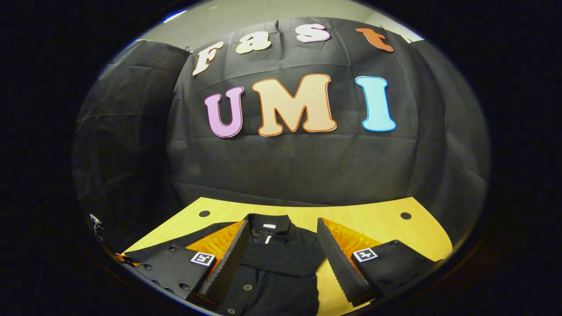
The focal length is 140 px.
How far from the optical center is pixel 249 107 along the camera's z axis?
625 mm

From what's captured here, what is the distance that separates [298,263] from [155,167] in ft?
3.438

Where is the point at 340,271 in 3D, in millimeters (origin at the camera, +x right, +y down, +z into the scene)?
(42, 75, 67)

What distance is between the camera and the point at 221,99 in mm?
651

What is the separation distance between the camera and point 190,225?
1.429ft

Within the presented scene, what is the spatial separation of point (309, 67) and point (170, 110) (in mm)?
951

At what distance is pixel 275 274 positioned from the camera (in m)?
0.237

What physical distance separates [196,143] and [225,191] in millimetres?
376

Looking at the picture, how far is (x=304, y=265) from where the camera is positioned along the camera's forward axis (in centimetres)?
27.1

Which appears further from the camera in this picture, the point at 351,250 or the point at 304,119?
the point at 304,119

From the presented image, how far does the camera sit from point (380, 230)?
0.353 meters

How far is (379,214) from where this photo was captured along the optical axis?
17.09 inches

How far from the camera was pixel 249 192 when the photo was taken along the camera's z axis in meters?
0.766

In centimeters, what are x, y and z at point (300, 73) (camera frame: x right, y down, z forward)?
(10.0, -50.1, 51.0)

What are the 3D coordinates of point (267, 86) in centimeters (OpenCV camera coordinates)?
(-4.8, -45.0, 56.4)

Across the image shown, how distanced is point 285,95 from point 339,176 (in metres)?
0.475

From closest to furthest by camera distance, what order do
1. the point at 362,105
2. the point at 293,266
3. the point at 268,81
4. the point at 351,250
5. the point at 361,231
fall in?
1. the point at 351,250
2. the point at 293,266
3. the point at 361,231
4. the point at 362,105
5. the point at 268,81

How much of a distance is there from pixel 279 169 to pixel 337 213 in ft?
1.120

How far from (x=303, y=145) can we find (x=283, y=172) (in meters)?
0.172

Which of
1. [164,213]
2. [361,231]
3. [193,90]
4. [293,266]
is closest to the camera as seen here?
[293,266]

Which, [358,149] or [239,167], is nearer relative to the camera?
[358,149]

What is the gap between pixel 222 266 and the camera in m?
0.067
